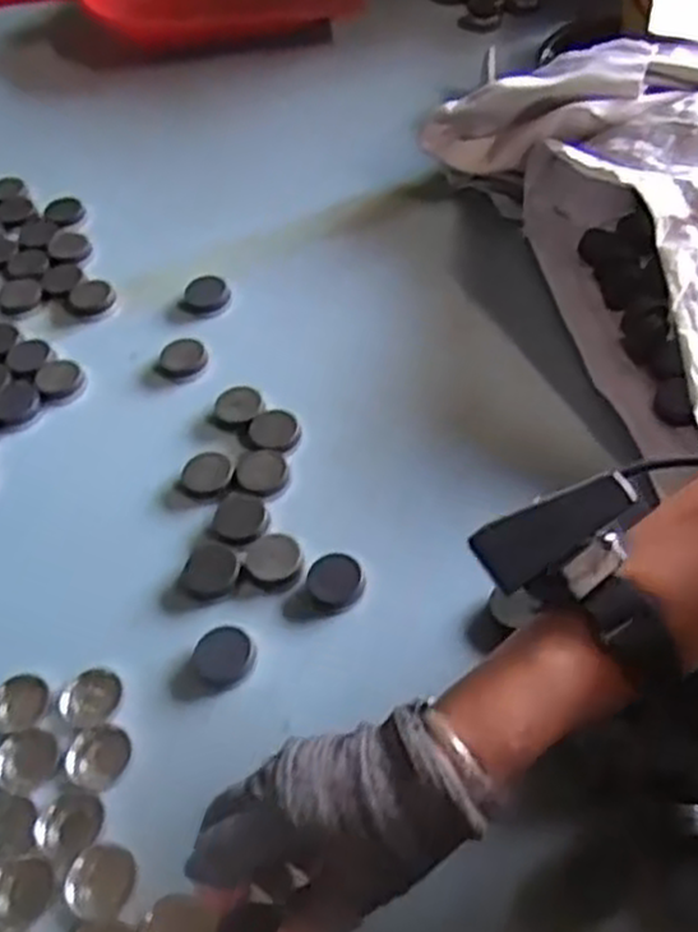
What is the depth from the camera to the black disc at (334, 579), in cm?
52.8
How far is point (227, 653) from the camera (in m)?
0.502
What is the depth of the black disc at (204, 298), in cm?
68.5
